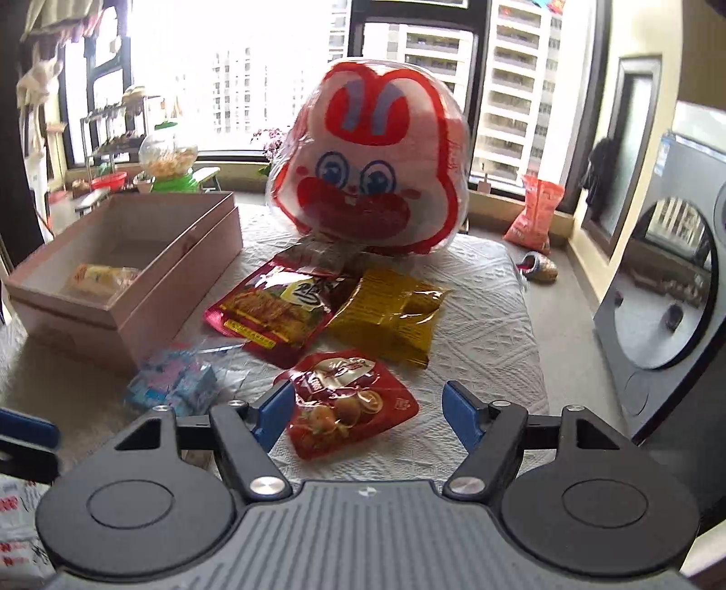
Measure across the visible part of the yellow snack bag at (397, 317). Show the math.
Actual size ~ 7.0 cm
Edge pixels: (347, 300), (433, 330)
Size in pixels = sqrt((433 - 347)**2 + (330 - 300)**2) = 91 px
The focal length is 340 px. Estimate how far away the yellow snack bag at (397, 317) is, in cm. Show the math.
Distance = focal length * actual size / size in pixels = 340 * 7.0 / 91 = 26.2 cm
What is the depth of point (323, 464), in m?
0.177
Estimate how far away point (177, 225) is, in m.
0.338
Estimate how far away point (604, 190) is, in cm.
125.3
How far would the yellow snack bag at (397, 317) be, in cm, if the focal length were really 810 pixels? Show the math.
Distance = focal length * actual size / size in pixels = 810 * 7.0 / 91 = 62.3 cm
